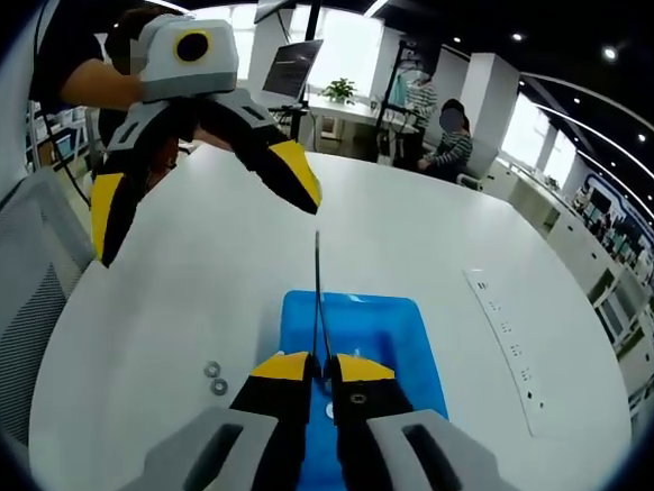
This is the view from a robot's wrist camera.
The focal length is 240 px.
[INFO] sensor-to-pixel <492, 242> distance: 462 mm.
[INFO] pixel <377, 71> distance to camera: 3257 mm.
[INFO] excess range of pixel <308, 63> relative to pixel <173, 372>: 437 mm.
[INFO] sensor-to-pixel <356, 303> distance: 203 mm.
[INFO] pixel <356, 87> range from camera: 3443 mm.
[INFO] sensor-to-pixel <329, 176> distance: 530 mm.
